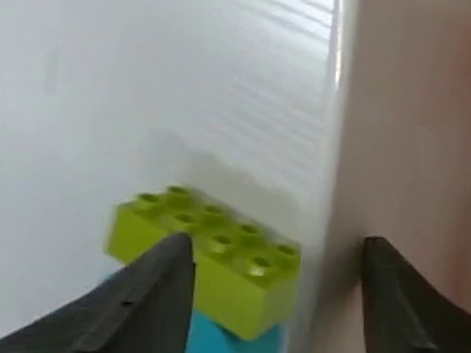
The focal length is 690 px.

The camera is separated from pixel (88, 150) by 289 millimetres.
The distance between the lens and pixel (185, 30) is 254 millimetres.
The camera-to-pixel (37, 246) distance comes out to 313 millimetres.
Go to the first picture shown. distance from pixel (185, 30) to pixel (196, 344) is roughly 111 millimetres
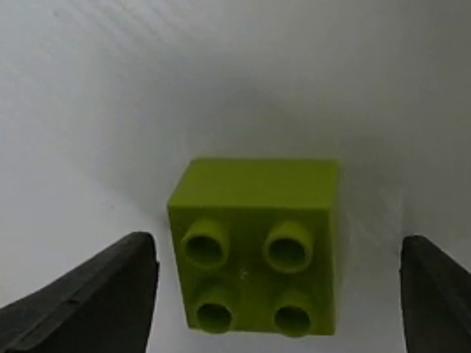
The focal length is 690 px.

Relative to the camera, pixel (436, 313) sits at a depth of 105 millimetres.
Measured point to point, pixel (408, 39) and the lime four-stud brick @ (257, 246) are 48 millimetres apart.
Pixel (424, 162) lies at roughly 137 millimetres from the camera.
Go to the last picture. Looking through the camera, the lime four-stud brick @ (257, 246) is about 131 millimetres away.
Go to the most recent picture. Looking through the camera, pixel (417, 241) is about 134 millimetres away.
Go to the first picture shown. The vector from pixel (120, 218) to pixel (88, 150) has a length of 56 millimetres.
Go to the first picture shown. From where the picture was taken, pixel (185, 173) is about 263 millimetres away.
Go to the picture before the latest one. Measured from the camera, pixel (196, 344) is 231 millimetres away.
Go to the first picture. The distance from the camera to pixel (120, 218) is 243 millimetres.
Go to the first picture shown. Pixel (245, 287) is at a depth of 218 millimetres.
